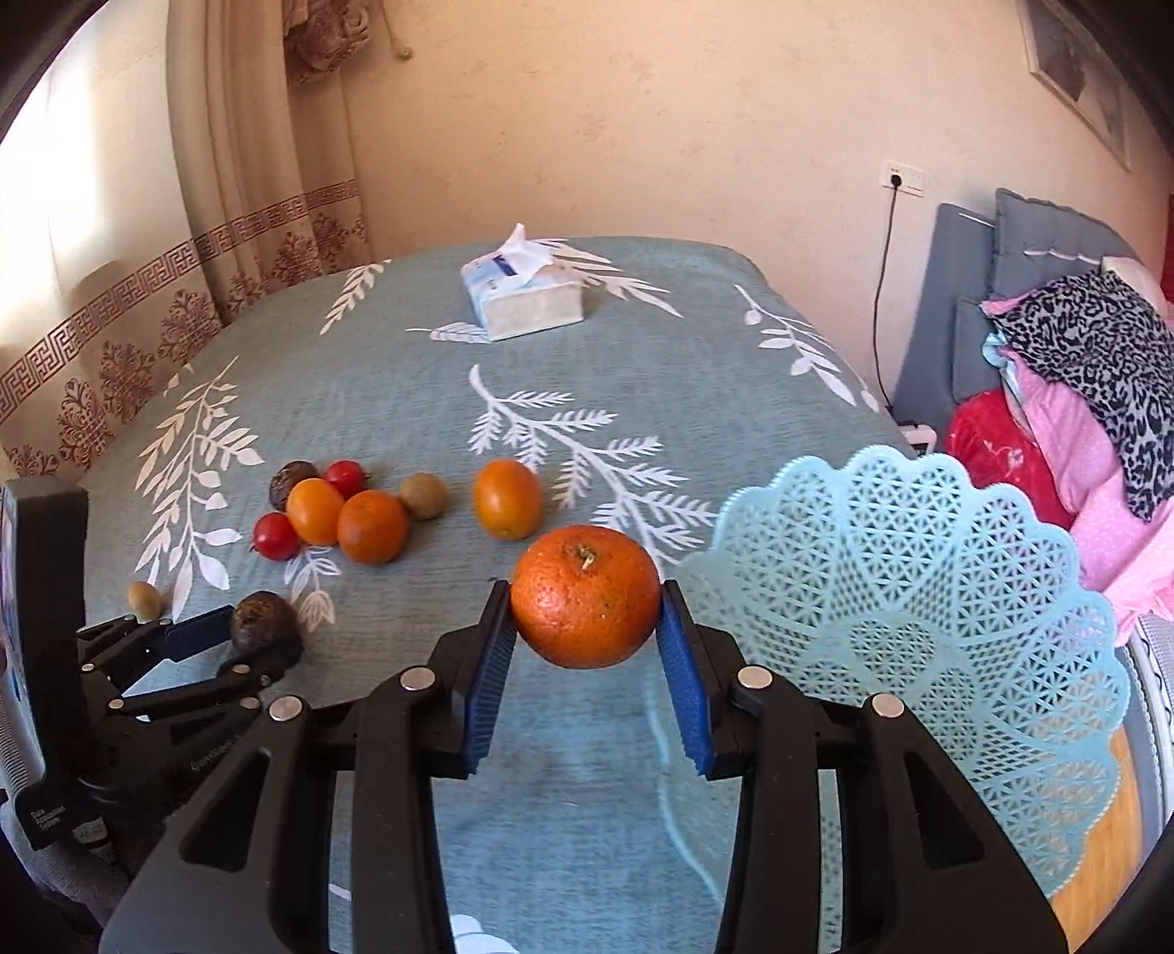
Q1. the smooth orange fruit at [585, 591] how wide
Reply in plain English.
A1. Somewhere near 4cm.

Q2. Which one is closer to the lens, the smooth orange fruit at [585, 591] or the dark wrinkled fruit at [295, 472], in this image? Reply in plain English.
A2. Closer: the smooth orange fruit

